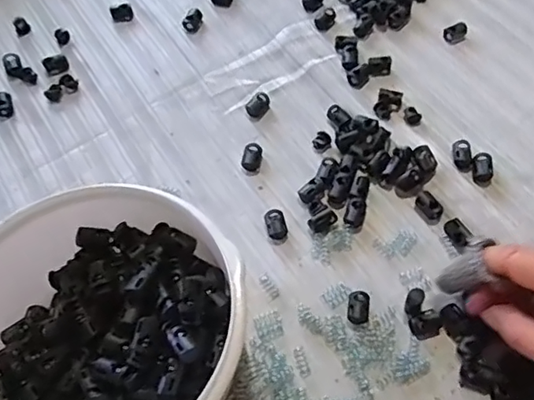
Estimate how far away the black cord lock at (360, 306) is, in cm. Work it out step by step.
Endpoints: (359, 290), (357, 325)
Real size ≈ 2.3 cm
Apparent size = √((359 − 357)² + (325 − 290)²) = 35 px
Focal length ≈ 540 px
Distance = focal length × real size / apparent size = 540 × 2.3 / 35 = 35.5 cm
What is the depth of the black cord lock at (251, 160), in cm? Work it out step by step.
Endpoints: (251, 142), (251, 173)
Real size ≈ 2.4 cm
Apparent size = 173 − 142 = 31 px
Distance = focal length × real size / apparent size = 540 × 2.4 / 31 = 41.8 cm
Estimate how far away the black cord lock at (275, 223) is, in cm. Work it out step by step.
Endpoints: (271, 209), (280, 241)
Real size ≈ 2.4 cm
Apparent size = √((280 − 271)² + (241 − 209)²) = 33 px
Distance = focal length × real size / apparent size = 540 × 2.4 / 33 = 39.3 cm
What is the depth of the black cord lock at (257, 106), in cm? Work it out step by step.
Endpoints: (268, 95), (249, 116)
Real size ≈ 2.3 cm
Apparent size = √((268 − 249)² + (116 − 95)²) = 28 px
Distance = focal length × real size / apparent size = 540 × 2.3 / 28 = 44.4 cm
